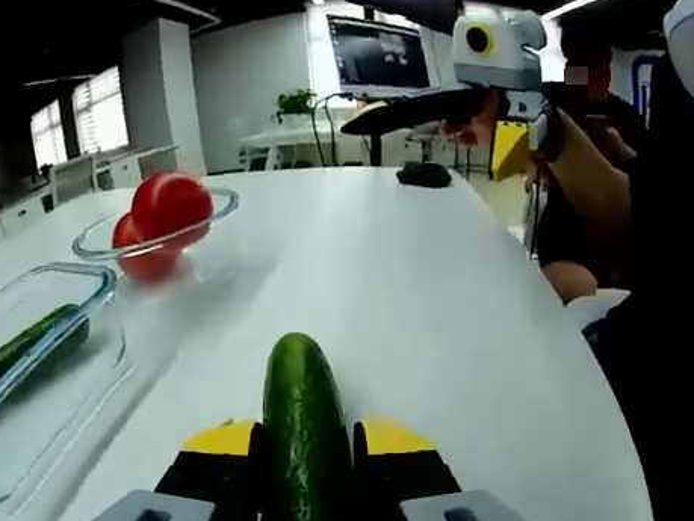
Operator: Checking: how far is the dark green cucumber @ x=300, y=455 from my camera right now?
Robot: Around 8.0 cm.
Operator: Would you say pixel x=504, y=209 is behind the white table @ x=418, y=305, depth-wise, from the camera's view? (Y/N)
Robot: Y
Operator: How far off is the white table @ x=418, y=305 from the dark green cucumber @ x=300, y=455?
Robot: Straight line: 16.5 cm.
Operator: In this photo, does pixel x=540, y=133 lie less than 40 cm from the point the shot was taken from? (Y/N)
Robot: Y
